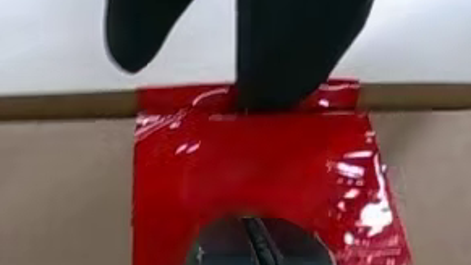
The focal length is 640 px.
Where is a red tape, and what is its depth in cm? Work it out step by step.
Position in the image: (305, 167)
Edge pixels: (133, 190), (385, 173)
Apparent size = sqrt((385 - 133)^2 + (190 - 173)^2) = 253 px
Physical size: about 4.6 cm
Depth = focal length * physical size / apparent size = 640 * 4.6 / 253 = 11.6 cm
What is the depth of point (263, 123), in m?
0.124
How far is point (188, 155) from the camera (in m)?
0.119
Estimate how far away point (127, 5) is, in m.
0.162
